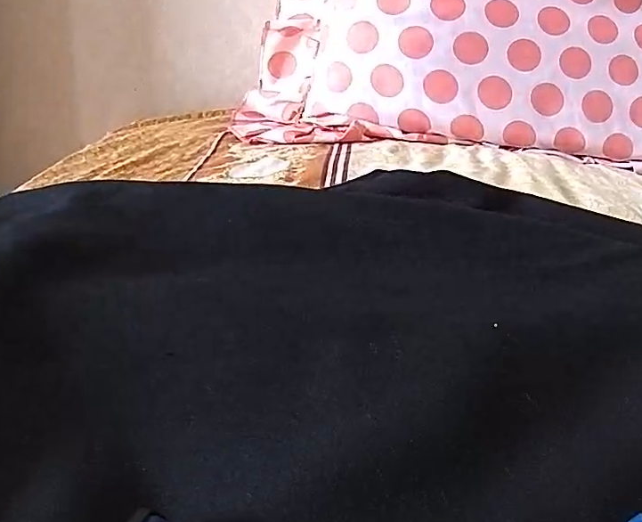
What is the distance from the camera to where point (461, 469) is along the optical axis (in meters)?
0.114

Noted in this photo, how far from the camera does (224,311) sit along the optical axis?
0.543ft

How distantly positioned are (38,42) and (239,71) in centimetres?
27.5

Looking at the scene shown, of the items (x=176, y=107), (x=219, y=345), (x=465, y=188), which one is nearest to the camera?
(x=219, y=345)

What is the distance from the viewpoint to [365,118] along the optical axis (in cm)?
45.8

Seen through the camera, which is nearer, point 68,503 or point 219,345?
point 68,503

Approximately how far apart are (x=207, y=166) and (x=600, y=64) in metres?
0.326

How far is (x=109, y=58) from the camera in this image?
59.9 centimetres

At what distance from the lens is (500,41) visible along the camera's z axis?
0.409 meters

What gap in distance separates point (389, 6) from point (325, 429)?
39.1cm

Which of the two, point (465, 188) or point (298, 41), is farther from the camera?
point (298, 41)

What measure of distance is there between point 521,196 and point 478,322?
0.395ft

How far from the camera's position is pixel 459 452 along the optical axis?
11.8cm

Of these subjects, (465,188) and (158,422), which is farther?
(465,188)

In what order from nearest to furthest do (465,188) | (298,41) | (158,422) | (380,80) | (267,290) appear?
(158,422) < (267,290) < (465,188) < (380,80) < (298,41)

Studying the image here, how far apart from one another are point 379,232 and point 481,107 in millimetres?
279

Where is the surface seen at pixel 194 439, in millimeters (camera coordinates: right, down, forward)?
(-31, 42, 125)

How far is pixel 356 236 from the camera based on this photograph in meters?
0.198

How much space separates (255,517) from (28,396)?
75mm

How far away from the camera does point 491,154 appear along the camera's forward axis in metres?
0.420

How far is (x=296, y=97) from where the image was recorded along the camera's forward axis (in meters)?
0.501

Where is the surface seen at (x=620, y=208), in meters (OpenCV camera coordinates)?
(0.194, -0.041, 0.324)

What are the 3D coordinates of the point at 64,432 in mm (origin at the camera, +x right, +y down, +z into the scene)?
(-67, 40, 124)
